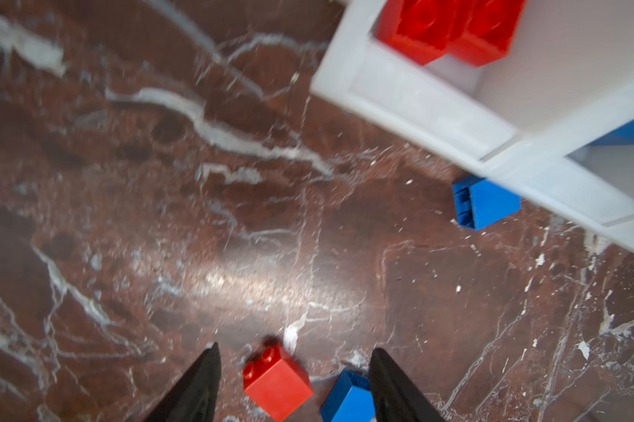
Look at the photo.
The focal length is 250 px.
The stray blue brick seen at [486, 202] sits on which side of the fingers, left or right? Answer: right
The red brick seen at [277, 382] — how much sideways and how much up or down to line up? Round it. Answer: 0.01 meters left, 0.07 meters down
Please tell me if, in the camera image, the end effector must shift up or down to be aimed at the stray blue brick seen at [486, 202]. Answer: up
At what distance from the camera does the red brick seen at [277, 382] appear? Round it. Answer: 0.16 meters
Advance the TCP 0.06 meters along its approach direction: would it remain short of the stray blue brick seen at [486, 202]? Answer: yep
